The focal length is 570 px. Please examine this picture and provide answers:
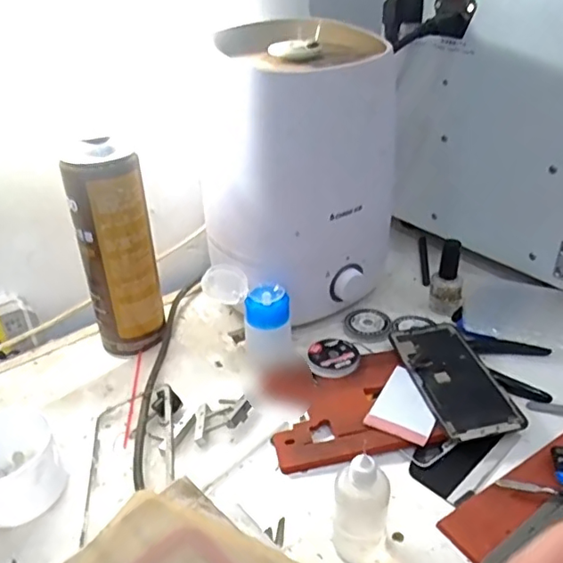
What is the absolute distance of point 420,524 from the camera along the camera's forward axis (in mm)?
390

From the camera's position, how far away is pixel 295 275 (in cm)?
52.3

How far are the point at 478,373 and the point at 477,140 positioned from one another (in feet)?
0.83

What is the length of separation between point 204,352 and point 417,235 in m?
0.32

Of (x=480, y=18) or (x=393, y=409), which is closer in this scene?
(x=393, y=409)

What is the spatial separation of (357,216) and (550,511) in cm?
28.5

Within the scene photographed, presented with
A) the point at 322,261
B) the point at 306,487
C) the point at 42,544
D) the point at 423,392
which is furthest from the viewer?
the point at 322,261

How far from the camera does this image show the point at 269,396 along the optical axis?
0.48 m

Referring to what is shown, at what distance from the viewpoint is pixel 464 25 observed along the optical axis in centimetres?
56.4

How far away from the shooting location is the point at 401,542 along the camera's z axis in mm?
379

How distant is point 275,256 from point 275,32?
0.21m

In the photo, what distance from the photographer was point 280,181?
48.0 cm

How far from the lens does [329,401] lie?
47.7 centimetres

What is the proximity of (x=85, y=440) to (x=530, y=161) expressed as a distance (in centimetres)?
48.1

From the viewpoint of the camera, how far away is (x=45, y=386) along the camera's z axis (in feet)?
1.69

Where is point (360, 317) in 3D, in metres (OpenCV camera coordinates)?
(0.080, 0.037, 0.578)

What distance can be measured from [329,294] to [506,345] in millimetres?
168

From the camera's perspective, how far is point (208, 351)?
0.55 metres

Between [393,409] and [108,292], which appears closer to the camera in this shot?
[393,409]

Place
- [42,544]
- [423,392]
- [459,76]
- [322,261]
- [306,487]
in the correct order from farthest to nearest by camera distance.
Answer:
[459,76] → [322,261] → [423,392] → [306,487] → [42,544]

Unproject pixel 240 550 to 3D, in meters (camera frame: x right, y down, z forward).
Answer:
(-0.015, 0.101, 0.213)

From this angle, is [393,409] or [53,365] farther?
[53,365]

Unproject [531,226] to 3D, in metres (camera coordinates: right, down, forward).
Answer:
(0.257, -0.056, 0.584)
